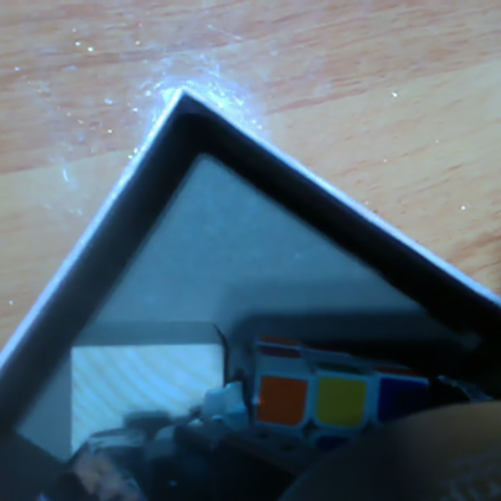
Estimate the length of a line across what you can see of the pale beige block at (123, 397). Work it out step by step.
Real size ≈ 4.3 cm
Edges: (71, 399), (204, 394)
Size in pixels = √((204 - 71)² + (399 - 394)²) = 133 px
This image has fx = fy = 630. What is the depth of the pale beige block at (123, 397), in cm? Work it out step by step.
Depth = focal length × real size / size in pixels = 630 × 4.3 / 133 = 20.4 cm
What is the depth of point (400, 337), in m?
0.258
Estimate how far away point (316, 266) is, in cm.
25.6
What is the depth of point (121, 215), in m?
0.217
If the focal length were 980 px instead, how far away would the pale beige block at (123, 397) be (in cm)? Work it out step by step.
Depth = focal length × real size / size in pixels = 980 × 4.3 / 133 = 31.7 cm
